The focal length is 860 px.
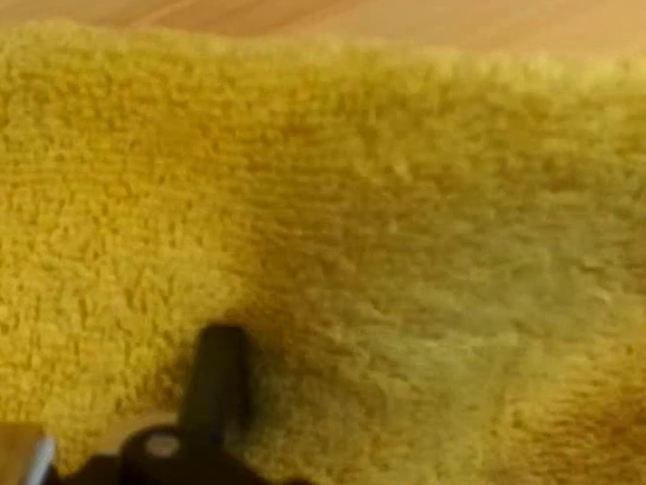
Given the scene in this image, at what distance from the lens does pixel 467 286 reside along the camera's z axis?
156mm

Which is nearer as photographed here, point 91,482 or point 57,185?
point 91,482

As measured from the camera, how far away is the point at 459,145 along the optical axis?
0.15 m

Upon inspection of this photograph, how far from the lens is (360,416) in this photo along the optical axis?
0.16m

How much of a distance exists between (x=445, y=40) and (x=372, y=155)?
0.088 ft

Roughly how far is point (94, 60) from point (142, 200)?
0.03 meters

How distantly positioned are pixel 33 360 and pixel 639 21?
0.13 metres

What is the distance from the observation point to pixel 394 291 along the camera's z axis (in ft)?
0.51

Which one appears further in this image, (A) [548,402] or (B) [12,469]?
(A) [548,402]

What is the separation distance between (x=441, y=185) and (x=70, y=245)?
0.07m

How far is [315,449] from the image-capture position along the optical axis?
0.17 m

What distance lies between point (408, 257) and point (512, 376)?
0.03 meters

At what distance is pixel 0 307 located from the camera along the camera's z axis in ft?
0.52

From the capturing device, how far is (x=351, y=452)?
0.539ft

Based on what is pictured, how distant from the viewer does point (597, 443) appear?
6.50 inches

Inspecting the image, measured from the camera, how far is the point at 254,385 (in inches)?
6.38

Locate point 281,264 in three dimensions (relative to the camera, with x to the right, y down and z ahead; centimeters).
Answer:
(-0.7, 0.4, 15.6)

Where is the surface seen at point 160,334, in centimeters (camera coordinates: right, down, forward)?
(-3.0, 1.7, 15.9)

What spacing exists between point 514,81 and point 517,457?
7.2 centimetres

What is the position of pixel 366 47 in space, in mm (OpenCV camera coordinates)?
(8, -33, 149)
